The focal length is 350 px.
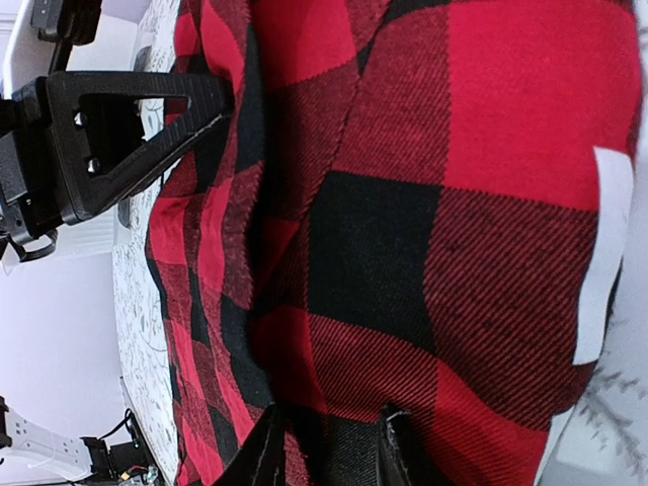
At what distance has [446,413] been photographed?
0.231 ft

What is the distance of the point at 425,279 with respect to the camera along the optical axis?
74 mm

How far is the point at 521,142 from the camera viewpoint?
0.056m

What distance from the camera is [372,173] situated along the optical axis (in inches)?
3.28

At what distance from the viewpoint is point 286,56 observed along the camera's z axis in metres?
0.103

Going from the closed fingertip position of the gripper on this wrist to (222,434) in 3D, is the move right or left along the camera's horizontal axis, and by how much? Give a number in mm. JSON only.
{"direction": "left", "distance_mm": 56}

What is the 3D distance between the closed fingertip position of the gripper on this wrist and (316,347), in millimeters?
22

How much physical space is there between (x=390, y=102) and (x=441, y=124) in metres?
0.015

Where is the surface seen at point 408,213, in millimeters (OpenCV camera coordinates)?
(19, -6, 76)

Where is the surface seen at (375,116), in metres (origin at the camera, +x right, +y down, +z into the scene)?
(0.012, -0.030, 0.081)

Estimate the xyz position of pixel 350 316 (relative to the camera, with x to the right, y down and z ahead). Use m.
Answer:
(0.007, 0.020, 0.090)

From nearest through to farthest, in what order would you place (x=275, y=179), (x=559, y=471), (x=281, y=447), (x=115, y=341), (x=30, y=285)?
1. (x=559, y=471)
2. (x=281, y=447)
3. (x=275, y=179)
4. (x=30, y=285)
5. (x=115, y=341)

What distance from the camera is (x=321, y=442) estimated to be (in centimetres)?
9.8

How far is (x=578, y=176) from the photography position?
49mm

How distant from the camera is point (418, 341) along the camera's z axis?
76 mm

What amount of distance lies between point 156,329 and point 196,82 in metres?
0.252

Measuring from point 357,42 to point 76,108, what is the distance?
0.375ft

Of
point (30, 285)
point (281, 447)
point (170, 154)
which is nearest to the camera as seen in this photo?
point (281, 447)

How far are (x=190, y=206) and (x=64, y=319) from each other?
0.631 metres

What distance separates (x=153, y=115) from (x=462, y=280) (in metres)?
0.335

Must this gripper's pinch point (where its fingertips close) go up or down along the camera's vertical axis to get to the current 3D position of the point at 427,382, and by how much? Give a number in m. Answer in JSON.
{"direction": "up", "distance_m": 0.019}

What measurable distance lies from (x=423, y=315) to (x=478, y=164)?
0.035m

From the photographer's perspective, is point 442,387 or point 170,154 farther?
point 170,154

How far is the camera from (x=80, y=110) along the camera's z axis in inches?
4.39

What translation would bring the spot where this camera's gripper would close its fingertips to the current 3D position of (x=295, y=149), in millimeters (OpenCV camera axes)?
(-11, -81, 10)

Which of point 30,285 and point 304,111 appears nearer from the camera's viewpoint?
point 304,111

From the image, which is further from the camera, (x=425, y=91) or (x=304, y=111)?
(x=304, y=111)
